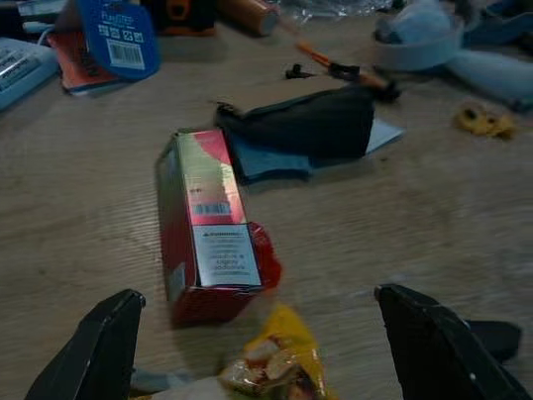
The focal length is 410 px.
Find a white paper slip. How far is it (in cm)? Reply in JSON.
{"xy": [227, 262], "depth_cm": 18.9}
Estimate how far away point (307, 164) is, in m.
0.28
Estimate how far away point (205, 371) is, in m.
0.18
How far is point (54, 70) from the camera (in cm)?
35.6
